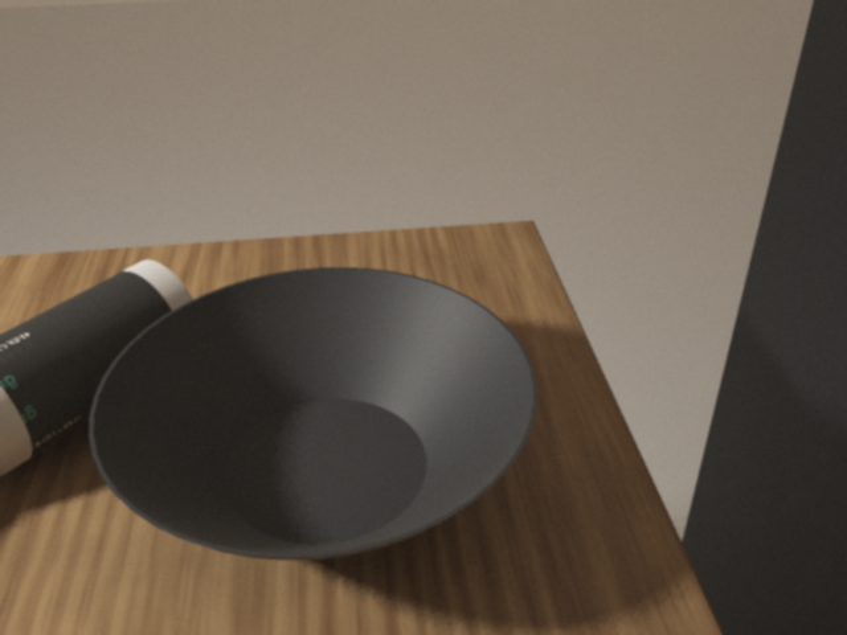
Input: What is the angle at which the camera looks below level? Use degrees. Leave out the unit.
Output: 35
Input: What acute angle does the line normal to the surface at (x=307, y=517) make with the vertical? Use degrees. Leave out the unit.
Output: 0
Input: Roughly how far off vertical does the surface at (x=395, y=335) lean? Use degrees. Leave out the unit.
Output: 44
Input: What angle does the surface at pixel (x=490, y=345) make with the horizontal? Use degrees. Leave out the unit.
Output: 51
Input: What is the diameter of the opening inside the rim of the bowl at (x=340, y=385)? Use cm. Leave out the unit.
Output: 20.5
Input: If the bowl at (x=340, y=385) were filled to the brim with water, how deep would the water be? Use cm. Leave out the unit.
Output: 5.5
